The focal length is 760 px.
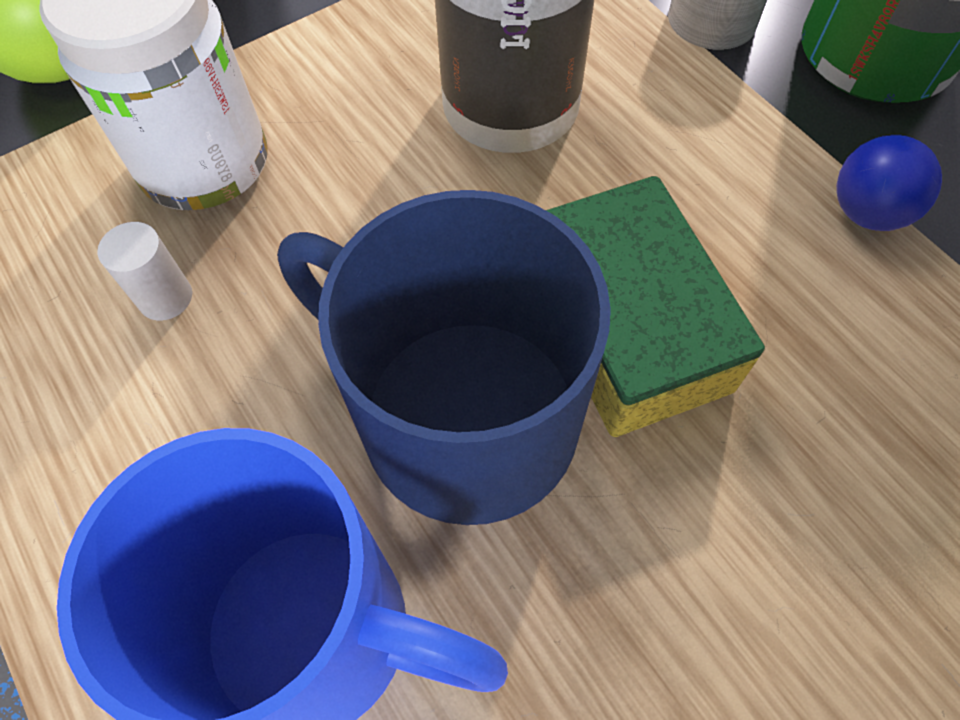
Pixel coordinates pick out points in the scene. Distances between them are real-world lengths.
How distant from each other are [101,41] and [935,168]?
32.2cm

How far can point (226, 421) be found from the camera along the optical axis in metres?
0.303

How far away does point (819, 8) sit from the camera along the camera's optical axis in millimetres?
365

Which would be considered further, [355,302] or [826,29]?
[826,29]

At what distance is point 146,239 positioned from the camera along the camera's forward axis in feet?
0.974

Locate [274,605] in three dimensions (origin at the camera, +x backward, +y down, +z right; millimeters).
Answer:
(-267, 86, -72)

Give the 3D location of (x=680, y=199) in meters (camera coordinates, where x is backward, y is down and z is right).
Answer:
(-0.349, -0.073, 0.092)

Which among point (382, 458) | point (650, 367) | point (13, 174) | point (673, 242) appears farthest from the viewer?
point (13, 174)

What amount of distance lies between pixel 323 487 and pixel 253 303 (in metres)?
0.148

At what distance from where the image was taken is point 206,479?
211mm

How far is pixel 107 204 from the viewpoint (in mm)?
352

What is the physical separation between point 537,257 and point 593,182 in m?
0.112

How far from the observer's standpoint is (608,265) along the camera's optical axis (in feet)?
0.946

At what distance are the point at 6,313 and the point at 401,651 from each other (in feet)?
0.823

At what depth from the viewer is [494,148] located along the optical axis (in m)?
0.362

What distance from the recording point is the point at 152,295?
30.7cm

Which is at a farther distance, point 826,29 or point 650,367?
point 826,29
